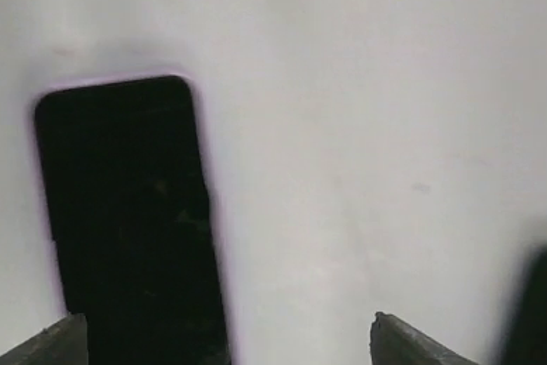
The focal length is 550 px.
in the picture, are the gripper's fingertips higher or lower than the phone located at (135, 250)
lower
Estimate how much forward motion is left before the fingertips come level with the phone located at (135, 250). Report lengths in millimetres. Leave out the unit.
69
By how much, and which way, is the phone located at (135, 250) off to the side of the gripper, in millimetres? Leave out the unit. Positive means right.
-39
